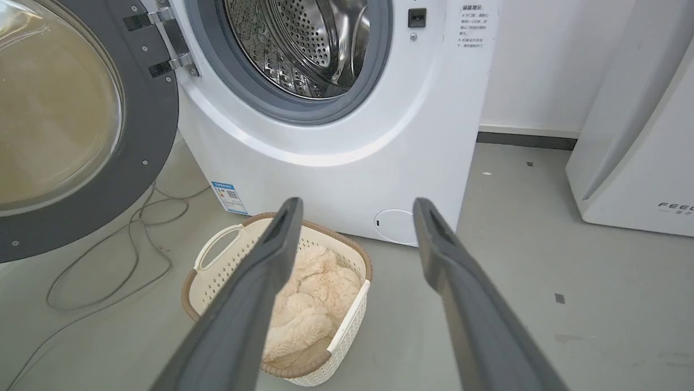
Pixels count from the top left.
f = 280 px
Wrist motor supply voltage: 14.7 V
**Question:** Estimate the distance between the camera and the spot at (76, 130). Report lengths in cm. Tell me briefly.
**Answer:** Roughly 41.3 centimetres.

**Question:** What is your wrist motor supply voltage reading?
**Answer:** 14.7 V

**Question:** Under 20 centimetres from the camera, the surface at (598, 349)?
**Answer:** no

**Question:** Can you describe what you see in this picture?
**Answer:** A white front-loading washing machine stands with its round door open, and a basket holding a fluffy cream-coloured item sits on the grey floor in front of it, beyond the two gripper fingers.

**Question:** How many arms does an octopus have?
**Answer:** An octopus has eight arms.

**Question:** Given the surface at (565, 113) and the white appliance at (648, 130), return the one farther from the camera. Answer in a sentence.
**Answer:** The surface at (565, 113), it's more distant.

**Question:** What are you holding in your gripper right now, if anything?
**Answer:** Nothing, it's empty.

